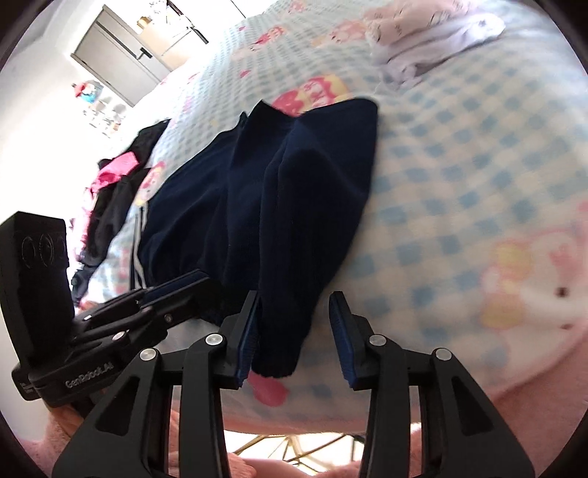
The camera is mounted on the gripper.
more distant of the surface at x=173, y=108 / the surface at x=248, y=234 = the surface at x=173, y=108
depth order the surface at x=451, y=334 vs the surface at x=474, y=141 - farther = the surface at x=474, y=141
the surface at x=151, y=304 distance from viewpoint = 108 mm
